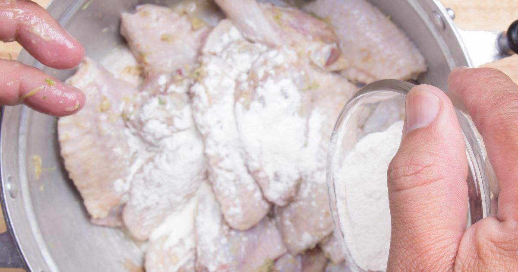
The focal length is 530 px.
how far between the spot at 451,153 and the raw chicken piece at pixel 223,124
11.3cm.
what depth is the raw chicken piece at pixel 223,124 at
24.2cm.
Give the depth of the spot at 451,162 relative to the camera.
15.7cm.
